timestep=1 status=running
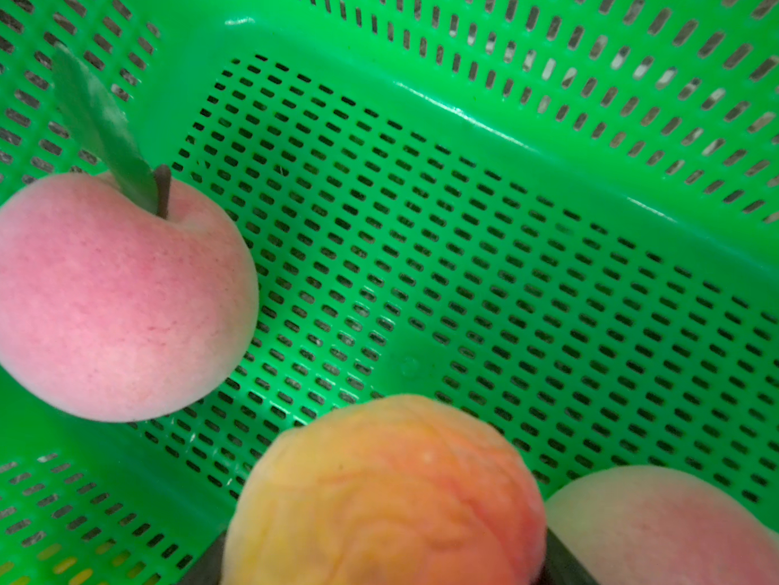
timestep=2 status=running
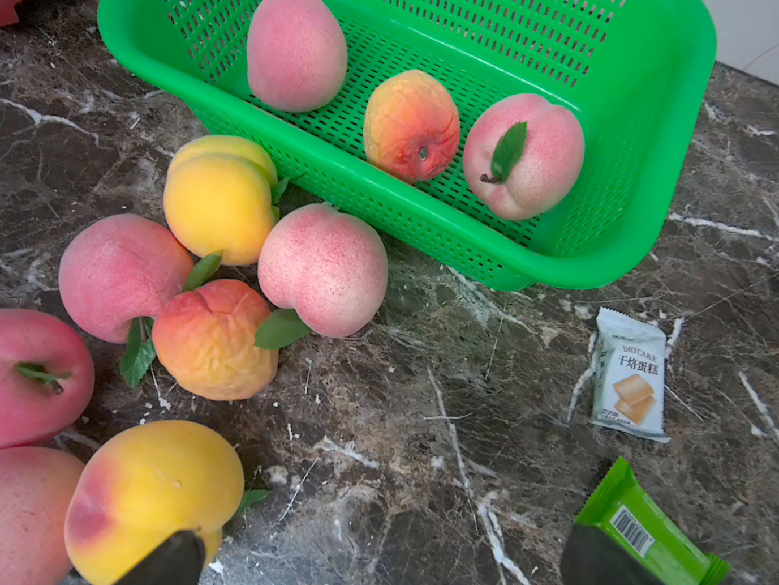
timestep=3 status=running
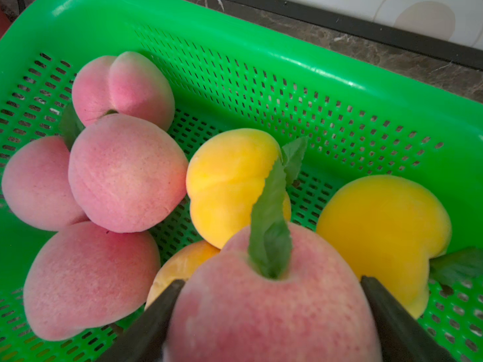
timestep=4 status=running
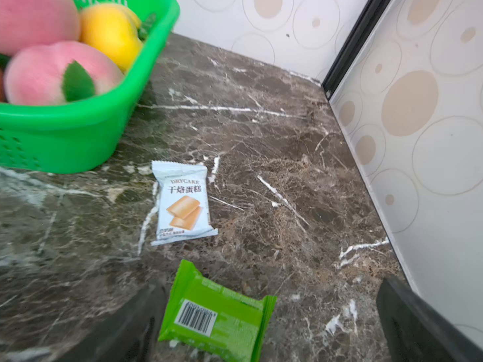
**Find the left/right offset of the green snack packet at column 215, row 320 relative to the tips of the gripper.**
Left 4.4 centimetres

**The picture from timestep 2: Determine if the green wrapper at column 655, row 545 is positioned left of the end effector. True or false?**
False

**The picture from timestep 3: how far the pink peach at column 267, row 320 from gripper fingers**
3.8 centimetres

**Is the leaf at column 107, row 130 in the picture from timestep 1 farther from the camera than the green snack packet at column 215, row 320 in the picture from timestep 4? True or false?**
False

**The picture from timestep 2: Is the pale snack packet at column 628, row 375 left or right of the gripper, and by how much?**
Right 17.2 centimetres

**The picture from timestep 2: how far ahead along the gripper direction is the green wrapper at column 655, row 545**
9.6 centimetres

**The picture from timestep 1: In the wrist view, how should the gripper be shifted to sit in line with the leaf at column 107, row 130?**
Left 8.2 centimetres and up 8.7 centimetres

